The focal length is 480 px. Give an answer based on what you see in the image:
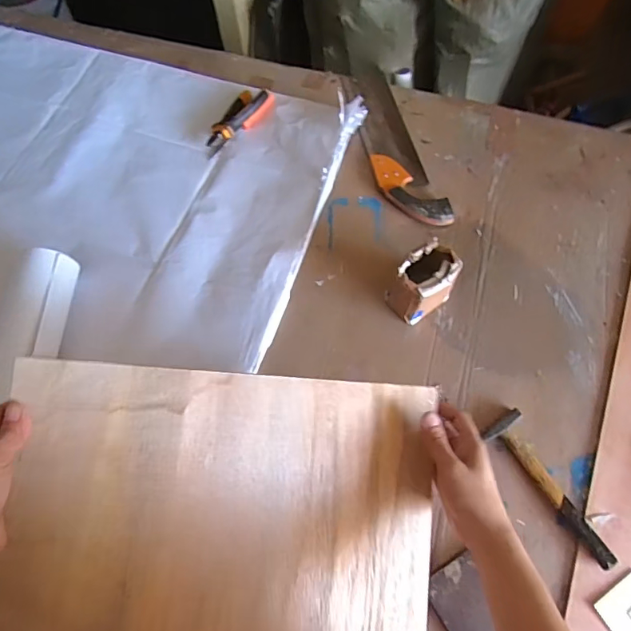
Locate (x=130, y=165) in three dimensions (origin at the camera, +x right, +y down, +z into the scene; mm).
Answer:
(-322, -261, 838)

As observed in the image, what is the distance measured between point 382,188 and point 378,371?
12.87 inches

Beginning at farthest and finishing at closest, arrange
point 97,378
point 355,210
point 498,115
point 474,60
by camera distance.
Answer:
point 474,60, point 498,115, point 355,210, point 97,378

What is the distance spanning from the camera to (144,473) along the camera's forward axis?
44.2 cm

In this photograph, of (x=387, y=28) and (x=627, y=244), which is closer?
(x=627, y=244)

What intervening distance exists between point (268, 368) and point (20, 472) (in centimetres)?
33.9

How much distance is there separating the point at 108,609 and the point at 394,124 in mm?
834

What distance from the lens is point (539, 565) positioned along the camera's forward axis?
590 mm

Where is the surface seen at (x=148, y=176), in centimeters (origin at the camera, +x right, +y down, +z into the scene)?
(-28.7, -24.0, 82.9)

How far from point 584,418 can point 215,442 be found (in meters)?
0.509

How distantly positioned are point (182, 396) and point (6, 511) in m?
0.164

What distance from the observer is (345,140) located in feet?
2.765

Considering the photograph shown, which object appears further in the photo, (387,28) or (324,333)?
(387,28)

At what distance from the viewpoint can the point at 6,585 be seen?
40.0 centimetres

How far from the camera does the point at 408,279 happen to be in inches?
25.82

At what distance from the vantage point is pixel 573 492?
62.0 cm

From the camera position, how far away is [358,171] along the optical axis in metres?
0.842

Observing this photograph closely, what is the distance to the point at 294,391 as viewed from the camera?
0.488 metres

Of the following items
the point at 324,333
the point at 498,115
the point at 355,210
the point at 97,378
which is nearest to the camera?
the point at 97,378

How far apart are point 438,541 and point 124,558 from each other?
37.7 cm

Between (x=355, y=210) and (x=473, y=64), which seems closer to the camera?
(x=355, y=210)

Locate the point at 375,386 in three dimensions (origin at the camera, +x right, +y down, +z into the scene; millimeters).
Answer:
(63, 75, 512)

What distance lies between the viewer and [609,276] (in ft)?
2.494
